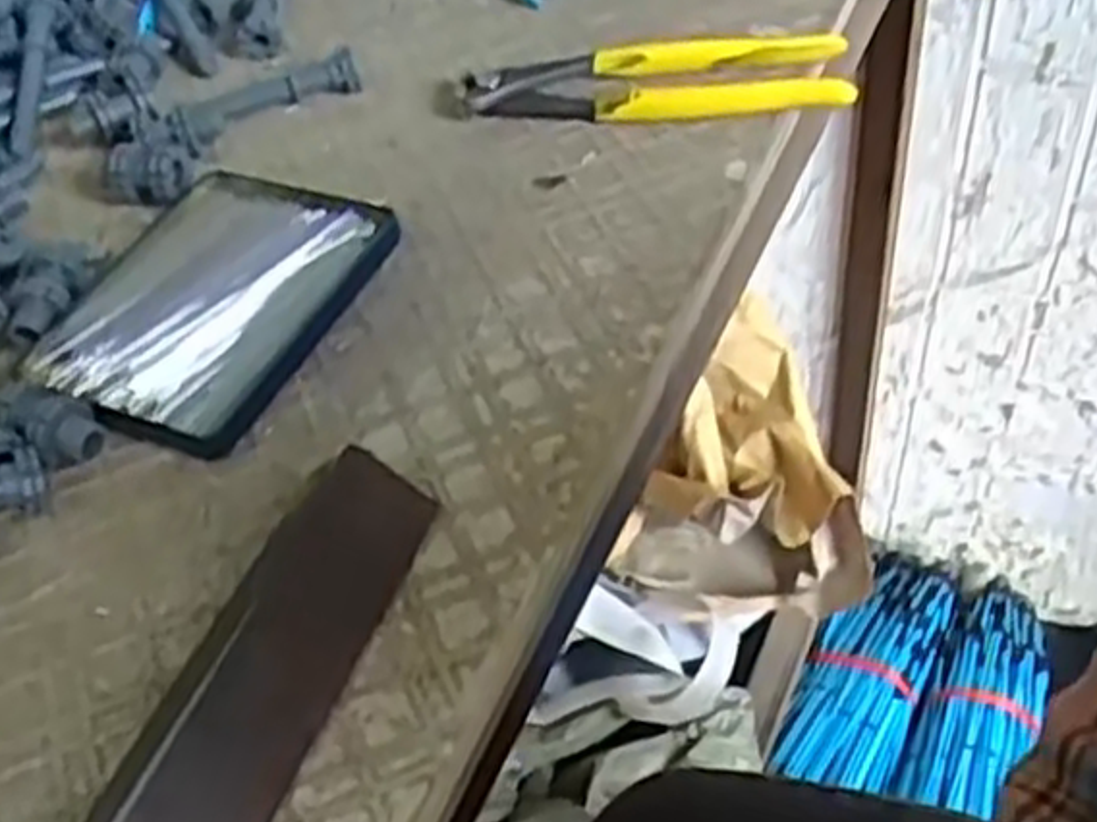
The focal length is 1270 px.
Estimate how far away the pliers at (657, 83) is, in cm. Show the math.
Edge pixels: (453, 96), (838, 62)
True span across the line of sight ≈ 16.7 cm
Apparent span = √((838 − 453)² + (96 − 62)²) = 386 px
Distance from the camera = focal length × true span / apparent span = 1270 × 16.7 / 386 = 54.9 cm
